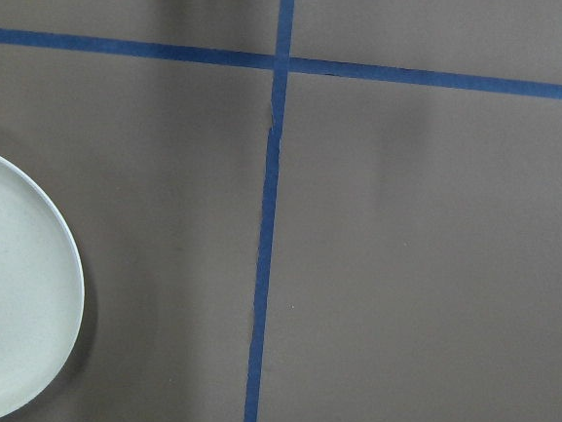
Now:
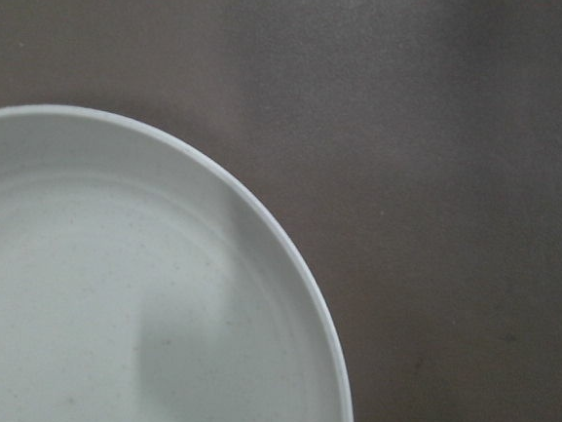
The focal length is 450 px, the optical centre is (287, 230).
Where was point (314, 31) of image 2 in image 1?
[81, 88]
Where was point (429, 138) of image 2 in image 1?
[142, 149]
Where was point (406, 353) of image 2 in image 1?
[133, 256]
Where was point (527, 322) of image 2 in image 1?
[191, 241]
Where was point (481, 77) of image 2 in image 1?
[168, 118]
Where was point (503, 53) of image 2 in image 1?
[179, 105]
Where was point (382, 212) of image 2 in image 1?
[119, 187]
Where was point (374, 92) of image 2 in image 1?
[114, 123]
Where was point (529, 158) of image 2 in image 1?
[192, 161]
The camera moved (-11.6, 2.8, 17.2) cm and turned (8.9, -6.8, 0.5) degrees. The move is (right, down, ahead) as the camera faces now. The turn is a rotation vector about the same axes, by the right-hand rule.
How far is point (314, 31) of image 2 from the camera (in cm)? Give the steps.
In image 1: (81, 88)
Lens distortion: small
With the camera's turn undone = (81, 88) rotated by (-8.9, 6.8, -0.5) degrees = (148, 168)
Shift in x = 148 - 314 = -166 px
Pixels from centre = 148 - 287 = -139 px
Depth = (focal length × move right - pixels from centre × move ahead) / shift = (450 × (-11.6) - (-139) × 17.2) / (-166) = (-5220 - (-2390.8)) / (-166) = -2829.2 / (-166) = 17.0 cm
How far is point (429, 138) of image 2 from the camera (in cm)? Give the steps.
In image 1: (142, 149)
Lens distortion: small
With the camera's turn undone = (142, 149) rotated by (-8.9, 6.8, -0.5) degrees = (200, 222)
Shift in x = 200 - 429 = -229 px
Pixels from centre = 200 - 287 = -87 px
Depth = (focal length × move right - pixels from centre × move ahead) / shift = (450 × (-11.6) - (-87) × 17.2) / (-229) = (-5220 - (-1496.4)) / (-229) = -3723.6 / (-229) = 16.3 cm
